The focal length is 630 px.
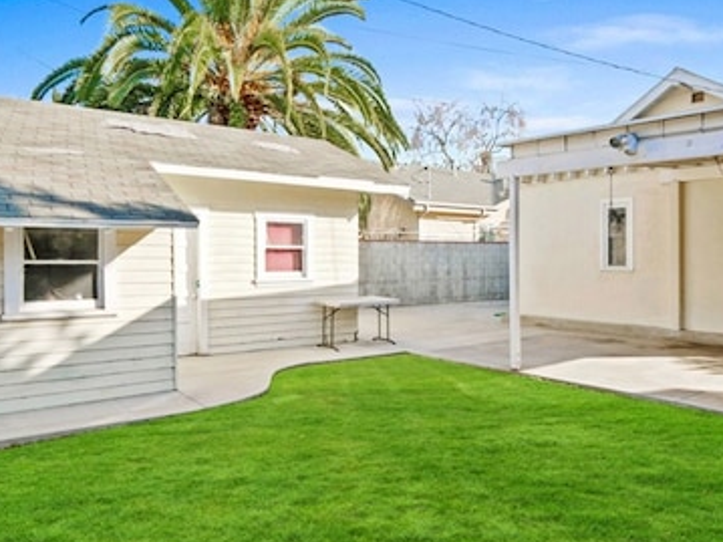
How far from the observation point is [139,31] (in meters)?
14.7

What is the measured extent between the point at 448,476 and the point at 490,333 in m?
7.89

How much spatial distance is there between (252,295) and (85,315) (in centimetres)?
351

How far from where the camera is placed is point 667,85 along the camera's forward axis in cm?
1188

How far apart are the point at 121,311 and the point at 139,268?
543mm

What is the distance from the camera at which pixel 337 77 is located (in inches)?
616

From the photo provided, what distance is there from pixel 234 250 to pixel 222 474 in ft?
19.3

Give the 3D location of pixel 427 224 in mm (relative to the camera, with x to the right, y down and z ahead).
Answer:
(2786, -1913, 25629)

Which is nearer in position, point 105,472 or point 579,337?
point 105,472

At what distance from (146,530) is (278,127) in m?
15.2

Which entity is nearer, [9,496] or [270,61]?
[9,496]

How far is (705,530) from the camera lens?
3.71 metres

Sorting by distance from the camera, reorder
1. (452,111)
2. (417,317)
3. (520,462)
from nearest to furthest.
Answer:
1. (520,462)
2. (417,317)
3. (452,111)

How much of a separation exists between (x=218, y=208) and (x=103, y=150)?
1.90 metres

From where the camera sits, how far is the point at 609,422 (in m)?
6.14

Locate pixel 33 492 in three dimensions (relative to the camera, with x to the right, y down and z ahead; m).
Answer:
(-2.37, 1.61, 4.92)

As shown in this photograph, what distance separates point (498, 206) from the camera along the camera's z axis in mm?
27595

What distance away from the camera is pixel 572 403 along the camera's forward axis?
272 inches

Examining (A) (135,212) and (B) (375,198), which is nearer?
(A) (135,212)

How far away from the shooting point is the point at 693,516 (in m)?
3.91

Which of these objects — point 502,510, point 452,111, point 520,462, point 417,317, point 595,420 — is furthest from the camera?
point 452,111

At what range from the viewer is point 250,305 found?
10.8m

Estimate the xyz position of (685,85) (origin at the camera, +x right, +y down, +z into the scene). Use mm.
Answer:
(6262, -3579, 11550)
